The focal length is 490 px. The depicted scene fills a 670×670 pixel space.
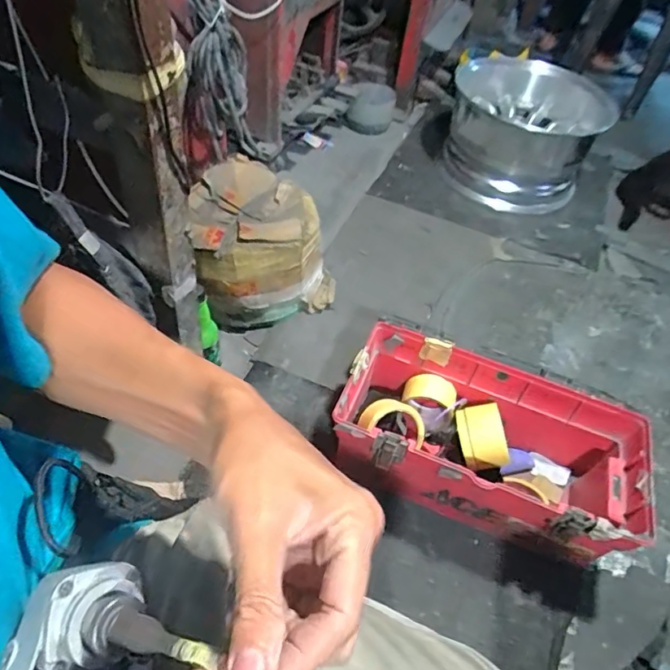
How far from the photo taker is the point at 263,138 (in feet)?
4.10

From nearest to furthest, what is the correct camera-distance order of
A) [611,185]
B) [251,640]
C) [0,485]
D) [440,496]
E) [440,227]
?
1. [251,640]
2. [0,485]
3. [440,496]
4. [440,227]
5. [611,185]

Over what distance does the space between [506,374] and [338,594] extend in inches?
23.58

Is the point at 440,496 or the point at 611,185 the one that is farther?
the point at 611,185

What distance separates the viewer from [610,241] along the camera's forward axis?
122.4 centimetres

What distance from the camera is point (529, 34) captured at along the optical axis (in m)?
2.05

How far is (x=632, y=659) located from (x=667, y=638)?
0.205 ft

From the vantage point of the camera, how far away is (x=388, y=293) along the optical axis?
1.08 meters

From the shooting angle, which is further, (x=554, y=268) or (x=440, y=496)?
(x=554, y=268)

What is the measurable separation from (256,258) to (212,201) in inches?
6.76

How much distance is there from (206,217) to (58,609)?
72.8 cm

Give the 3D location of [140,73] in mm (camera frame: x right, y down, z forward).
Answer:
(-173, -232, 438)

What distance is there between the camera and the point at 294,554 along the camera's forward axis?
25.5cm

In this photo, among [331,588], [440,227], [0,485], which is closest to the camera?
[331,588]

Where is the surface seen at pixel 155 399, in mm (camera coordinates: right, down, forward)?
(-107, 38, 295)

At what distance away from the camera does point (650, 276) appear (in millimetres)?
1176

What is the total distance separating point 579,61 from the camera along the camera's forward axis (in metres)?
1.88

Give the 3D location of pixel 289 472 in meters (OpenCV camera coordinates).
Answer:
(-0.022, 0.067, 0.239)

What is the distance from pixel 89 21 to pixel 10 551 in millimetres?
417

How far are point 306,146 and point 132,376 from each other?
1301 millimetres

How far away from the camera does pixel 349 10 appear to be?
1.66 m

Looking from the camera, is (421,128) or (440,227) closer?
(440,227)

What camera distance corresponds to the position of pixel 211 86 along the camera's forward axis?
3.045 feet
